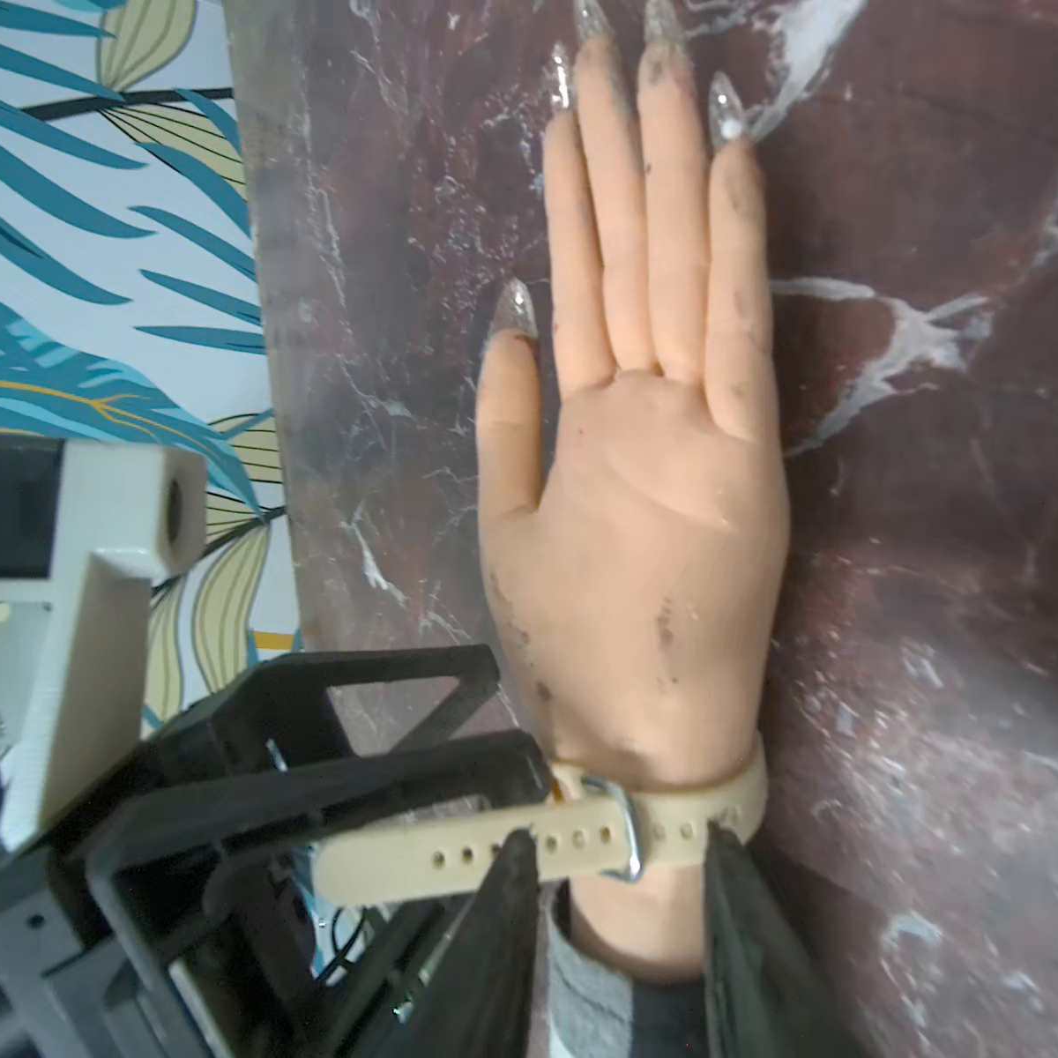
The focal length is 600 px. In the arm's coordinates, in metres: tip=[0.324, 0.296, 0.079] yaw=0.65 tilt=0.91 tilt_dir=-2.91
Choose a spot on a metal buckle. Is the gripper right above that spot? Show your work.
Metal buckle: at (634, 838)
Where the gripper would land: (840, 729)
Error right in the picture ≈ -0.015 m
Error up in the picture ≈ -0.012 m
Picture right, in the arm's axes = (cos(yaw), sin(yaw)) = (cos(0.65), sin(0.65)) = (0.796, 0.605)
Picture up, in the arm's axes = (-sin(yaw), cos(yaw)) = (-0.605, 0.796)
Move = error right × picture right + error up × picture up = -0.015 × (0.796, 0.605) + (-0.012) × (-0.605, 0.796) = (-0.005, -0.019) m
New position = tip + move = (0.324, 0.296) + (-0.005, -0.019) = (0.319, 0.277) m
Distance to move = √((-0.005)² + (-0.019)²) = 0.01965 m
Lined up (within 0.02 m)? 0.01965 < 0.02, so yes
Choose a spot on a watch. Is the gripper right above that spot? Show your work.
Watch: at (685, 812)
Where the gripper would land: (840, 729)
Error right in the picture ≈ -0.012 m
Error up in the picture ≈ -0.010 m
Picture right, in the arm's axes = (cos(yaw), sin(yaw)) = (cos(0.65), sin(0.65)) = (0.796, 0.605)
Picture up, in the arm's axes = (-sin(yaw), cos(yaw)) = (-0.605, 0.796)
Move = error right × picture right + error up × picture up = -0.012 × (0.796, 0.605) + (-0.010) × (-0.605, 0.796) = (-0.004, -0.015) m
New position = tip + move = (0.324, 0.296) + (-0.004, -0.015) = (0.320, 0.281) m
Distance to move = √((-0.004)² + (-0.015)²) = 0.016 m
Lined up (within 0.02 m)? 0.016 < 0.02, so yes
